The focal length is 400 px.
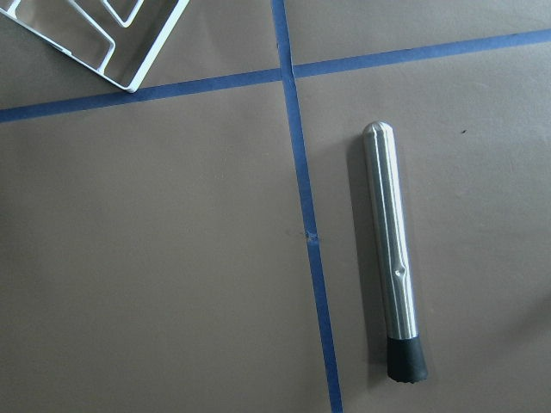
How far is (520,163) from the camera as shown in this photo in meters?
0.33

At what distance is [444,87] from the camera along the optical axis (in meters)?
0.32

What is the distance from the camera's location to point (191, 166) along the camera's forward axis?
0.32 meters

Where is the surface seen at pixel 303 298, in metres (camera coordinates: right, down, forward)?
(0.023, 0.075, 0.334)

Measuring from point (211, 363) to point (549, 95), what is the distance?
35.7cm

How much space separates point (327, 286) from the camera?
1.096 ft

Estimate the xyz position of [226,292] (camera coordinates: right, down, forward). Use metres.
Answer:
(-0.041, 0.070, 0.331)

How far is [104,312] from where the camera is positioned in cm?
32.8

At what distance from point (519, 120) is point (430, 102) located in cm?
7.6

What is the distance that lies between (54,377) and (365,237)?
282 millimetres

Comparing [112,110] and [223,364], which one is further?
[223,364]

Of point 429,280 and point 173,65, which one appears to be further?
point 429,280

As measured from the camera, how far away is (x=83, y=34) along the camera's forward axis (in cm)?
30.7

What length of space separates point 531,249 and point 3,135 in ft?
1.45

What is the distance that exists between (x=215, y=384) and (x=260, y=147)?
0.661 feet

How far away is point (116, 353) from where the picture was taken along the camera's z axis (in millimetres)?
331

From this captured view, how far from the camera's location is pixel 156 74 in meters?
0.31

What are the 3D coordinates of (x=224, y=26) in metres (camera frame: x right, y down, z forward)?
(-0.040, -0.143, 0.312)

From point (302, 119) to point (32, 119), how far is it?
0.21 m

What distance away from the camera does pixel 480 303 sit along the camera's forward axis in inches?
13.43
